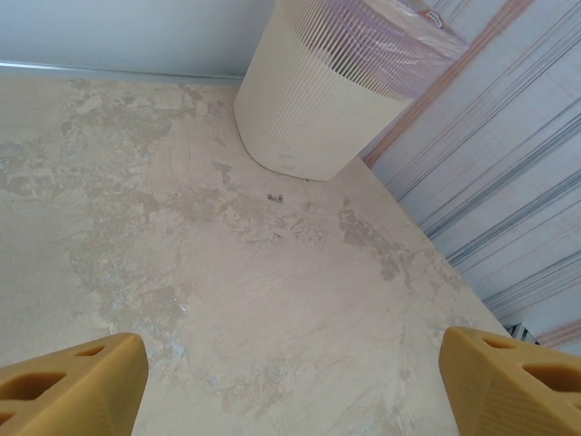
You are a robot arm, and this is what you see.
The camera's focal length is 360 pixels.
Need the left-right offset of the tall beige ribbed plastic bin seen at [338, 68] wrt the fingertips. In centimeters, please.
Close to 6.2cm right.

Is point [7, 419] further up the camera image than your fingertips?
No.

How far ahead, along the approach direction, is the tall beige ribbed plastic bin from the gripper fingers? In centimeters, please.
Something like 42.2cm.

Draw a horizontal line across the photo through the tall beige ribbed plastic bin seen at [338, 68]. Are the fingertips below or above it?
The fingertips appear below the tall beige ribbed plastic bin seen at [338, 68] in the photo.

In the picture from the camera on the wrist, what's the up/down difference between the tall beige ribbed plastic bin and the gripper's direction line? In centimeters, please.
You need 4.3cm up.

